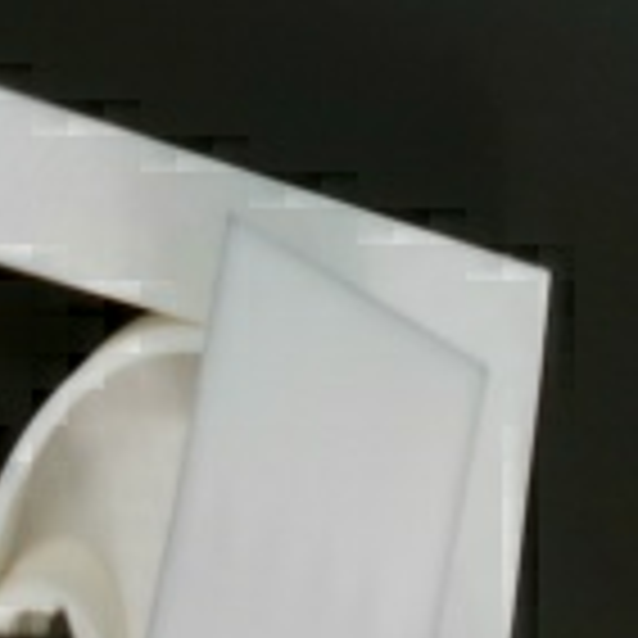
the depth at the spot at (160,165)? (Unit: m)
about 0.153 m
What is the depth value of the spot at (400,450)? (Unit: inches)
about 3.6 in
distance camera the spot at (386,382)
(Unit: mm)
about 90 mm
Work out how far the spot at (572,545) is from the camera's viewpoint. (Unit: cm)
about 19.8 cm
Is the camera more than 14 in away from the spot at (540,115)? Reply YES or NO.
NO
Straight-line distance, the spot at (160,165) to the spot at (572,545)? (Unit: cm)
about 12.6 cm
